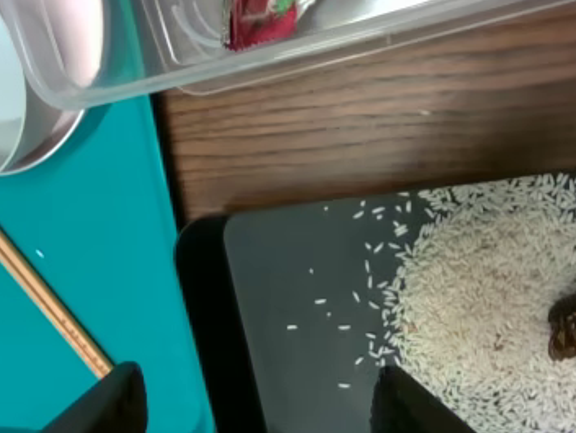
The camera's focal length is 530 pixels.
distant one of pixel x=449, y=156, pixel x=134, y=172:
Pixel x=134, y=172
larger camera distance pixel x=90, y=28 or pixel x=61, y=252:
Pixel x=61, y=252
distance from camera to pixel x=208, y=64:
0.180 m
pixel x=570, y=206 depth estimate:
0.253 m
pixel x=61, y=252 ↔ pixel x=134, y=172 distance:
0.085 m
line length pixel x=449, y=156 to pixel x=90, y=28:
0.199 m
